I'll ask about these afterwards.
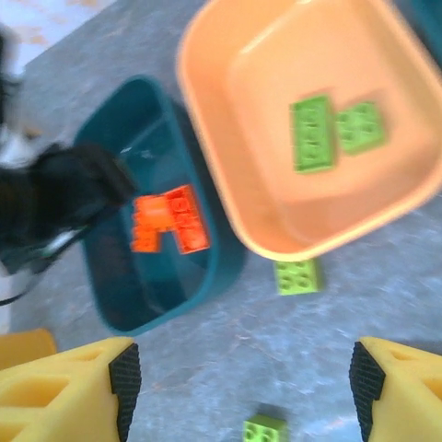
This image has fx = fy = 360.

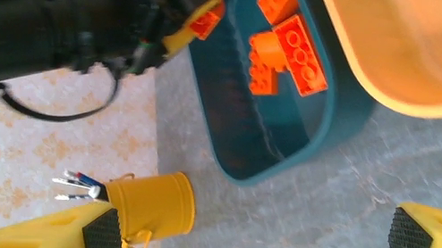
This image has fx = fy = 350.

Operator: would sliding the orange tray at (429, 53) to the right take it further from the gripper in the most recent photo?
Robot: yes
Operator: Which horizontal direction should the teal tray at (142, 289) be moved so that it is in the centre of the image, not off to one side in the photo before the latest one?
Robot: right
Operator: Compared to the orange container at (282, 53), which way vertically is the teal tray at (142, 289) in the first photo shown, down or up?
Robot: down
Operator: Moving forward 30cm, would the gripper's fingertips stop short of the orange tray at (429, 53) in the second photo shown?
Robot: no
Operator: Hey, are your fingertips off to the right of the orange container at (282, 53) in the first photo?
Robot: no
